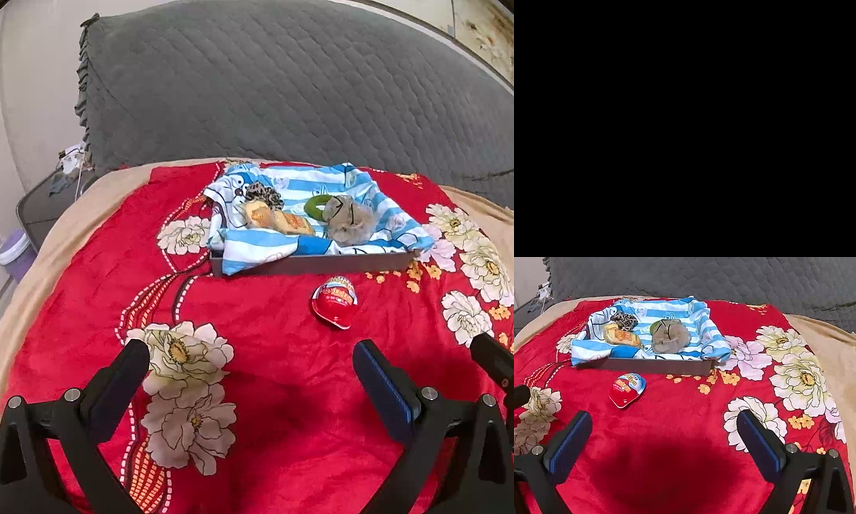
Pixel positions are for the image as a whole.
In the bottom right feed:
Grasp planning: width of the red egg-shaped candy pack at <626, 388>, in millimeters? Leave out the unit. 48
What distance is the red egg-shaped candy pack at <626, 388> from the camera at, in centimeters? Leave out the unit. 27.8
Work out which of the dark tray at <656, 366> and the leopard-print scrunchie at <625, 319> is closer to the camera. dark tray
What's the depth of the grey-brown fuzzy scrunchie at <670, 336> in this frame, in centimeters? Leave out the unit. 37.8
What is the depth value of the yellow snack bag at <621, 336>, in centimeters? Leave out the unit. 37.0
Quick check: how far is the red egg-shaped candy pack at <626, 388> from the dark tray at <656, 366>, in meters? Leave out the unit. 0.081
